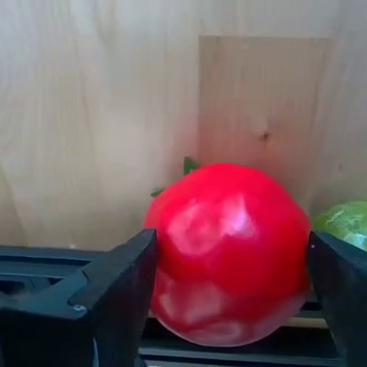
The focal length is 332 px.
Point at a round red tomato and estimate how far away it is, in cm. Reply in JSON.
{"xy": [227, 253], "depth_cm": 10.2}
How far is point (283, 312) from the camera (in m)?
0.11
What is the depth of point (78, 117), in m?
0.15
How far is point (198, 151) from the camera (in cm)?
15.5
